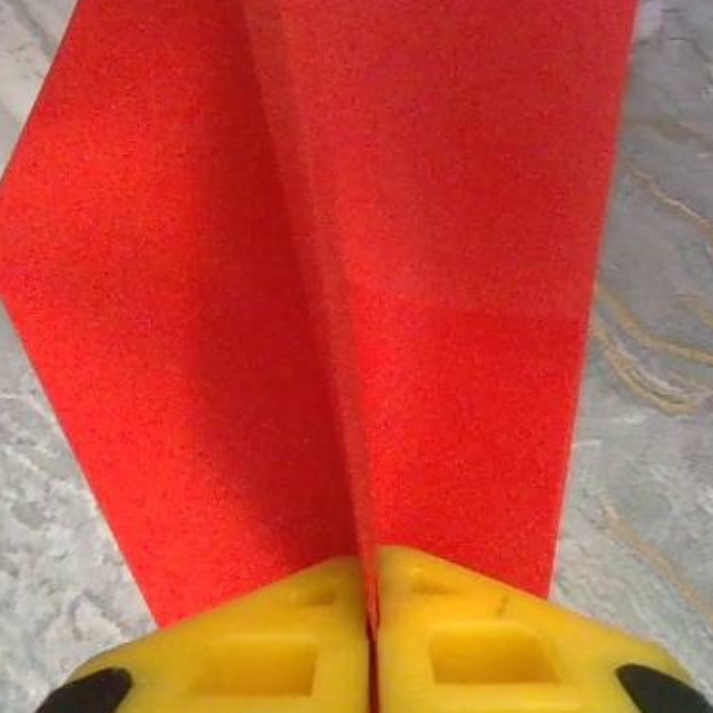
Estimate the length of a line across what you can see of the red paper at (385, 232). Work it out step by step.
True span ≈ 9.6 cm
Opposite edges: (6, 176), (593, 263)
Apparent span = √((593 - 6)² + (263 - 176)²) = 593 px
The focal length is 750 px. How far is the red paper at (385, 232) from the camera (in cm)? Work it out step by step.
Depth = focal length × true span / apparent span = 750 × 9.6 / 593 = 12.1 cm
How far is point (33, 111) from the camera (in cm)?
12.9
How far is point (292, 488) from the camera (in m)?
0.103
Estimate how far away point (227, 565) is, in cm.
10.1
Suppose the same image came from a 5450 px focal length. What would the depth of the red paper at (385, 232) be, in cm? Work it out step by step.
Depth = focal length × true span / apparent span = 5450 × 9.6 / 593 = 88.2 cm
